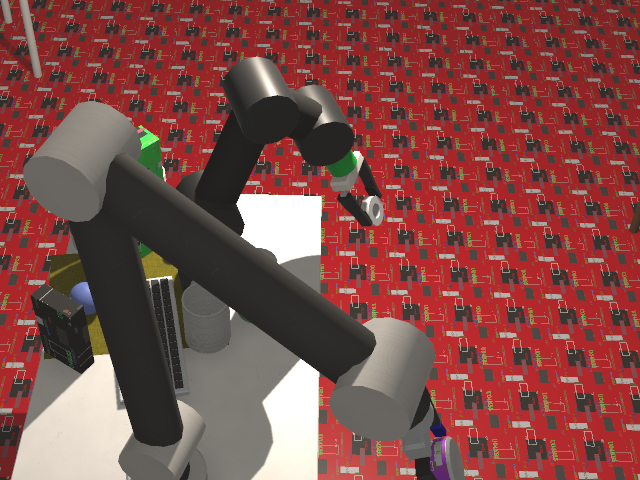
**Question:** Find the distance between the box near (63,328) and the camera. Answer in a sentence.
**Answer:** In camera coordinates, the box near (63,328) has a depth of 1.95 meters.

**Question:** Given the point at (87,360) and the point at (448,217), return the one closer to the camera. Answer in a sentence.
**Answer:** Of the point at (87,360) and the point at (448,217), nearest the camera position is the point at (87,360).

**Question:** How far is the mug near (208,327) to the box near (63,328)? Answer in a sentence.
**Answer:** The segment joining the mug near (208,327) and the box near (63,328) has a length of 0.27 meters.

